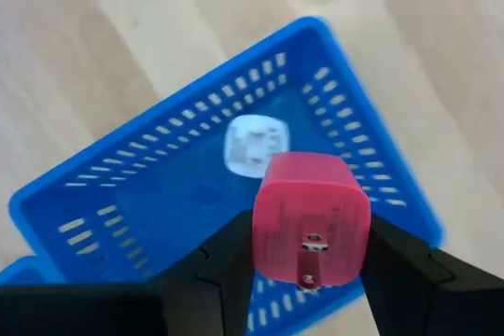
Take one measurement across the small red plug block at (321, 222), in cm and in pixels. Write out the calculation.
Real size ~ 3.4 cm
Opposite edges: (253, 215), (369, 228)
Apparent size = sqrt((369 - 253)**2 + (228 - 215)**2) = 117 px
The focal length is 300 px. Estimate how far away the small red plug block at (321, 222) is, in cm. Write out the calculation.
Depth = focal length * real size / apparent size = 300 * 3.4 / 117 = 8.7 cm
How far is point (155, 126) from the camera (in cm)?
12.6
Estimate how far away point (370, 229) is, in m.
0.087
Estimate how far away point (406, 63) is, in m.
0.177
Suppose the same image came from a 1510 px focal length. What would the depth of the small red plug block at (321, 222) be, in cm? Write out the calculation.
Depth = focal length * real size / apparent size = 1510 * 3.4 / 117 = 43.9 cm
